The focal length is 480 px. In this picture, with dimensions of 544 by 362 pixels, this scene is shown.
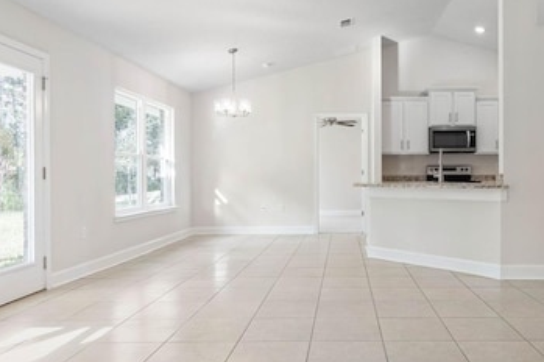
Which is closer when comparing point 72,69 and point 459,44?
point 72,69

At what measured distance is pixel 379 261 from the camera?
219 inches

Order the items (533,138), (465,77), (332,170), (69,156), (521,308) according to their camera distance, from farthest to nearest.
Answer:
(332,170) → (465,77) → (69,156) → (533,138) → (521,308)

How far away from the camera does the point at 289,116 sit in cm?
827

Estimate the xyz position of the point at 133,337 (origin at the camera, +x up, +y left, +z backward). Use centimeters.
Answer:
(-98, 84, -318)

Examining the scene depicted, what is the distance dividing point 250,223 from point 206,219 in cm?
77

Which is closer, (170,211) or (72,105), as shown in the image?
(72,105)

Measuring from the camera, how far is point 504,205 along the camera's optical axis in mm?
4290

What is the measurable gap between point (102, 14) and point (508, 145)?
4.03m

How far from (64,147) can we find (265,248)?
292 cm

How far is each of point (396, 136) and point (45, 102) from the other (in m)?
4.89

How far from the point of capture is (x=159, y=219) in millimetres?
7348

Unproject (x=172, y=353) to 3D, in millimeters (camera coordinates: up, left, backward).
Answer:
(-979, 544, -2861)

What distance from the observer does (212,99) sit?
8564 mm

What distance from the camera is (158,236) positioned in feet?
23.9

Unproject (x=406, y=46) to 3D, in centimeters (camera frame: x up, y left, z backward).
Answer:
(227, -227, -775)

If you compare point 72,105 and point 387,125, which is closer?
point 72,105

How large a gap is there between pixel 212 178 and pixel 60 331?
5.29 meters

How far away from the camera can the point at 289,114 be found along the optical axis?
8274 millimetres

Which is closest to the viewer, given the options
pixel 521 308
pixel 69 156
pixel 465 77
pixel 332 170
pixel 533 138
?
pixel 521 308

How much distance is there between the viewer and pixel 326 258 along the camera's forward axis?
5.93 metres

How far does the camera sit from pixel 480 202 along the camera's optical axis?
449 cm

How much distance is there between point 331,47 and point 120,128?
3.26 metres
